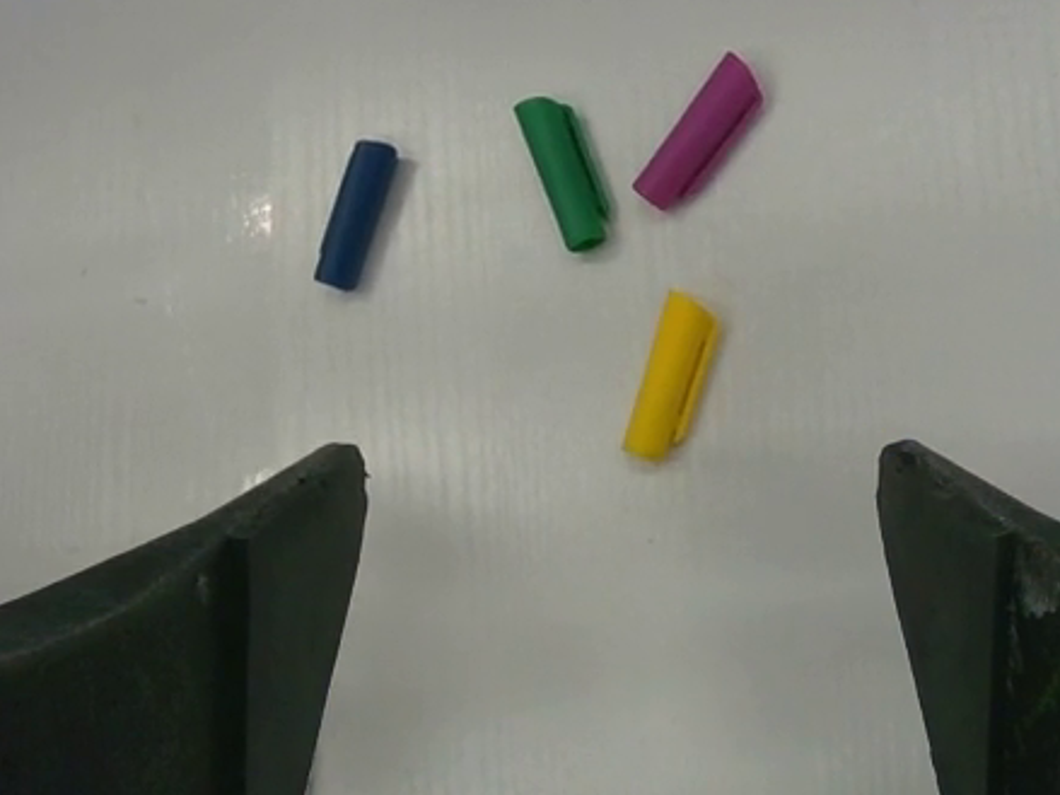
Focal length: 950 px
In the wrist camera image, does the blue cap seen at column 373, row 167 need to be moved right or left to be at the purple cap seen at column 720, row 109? Right.
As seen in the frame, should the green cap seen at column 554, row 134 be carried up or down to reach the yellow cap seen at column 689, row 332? Down.
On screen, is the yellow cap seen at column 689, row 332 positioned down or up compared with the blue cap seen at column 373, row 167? Down.
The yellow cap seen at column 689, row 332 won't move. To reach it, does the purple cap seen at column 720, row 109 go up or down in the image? Down.
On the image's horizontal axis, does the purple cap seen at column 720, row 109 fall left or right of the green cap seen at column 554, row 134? Right.
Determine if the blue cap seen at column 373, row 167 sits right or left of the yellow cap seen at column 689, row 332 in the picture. Left.
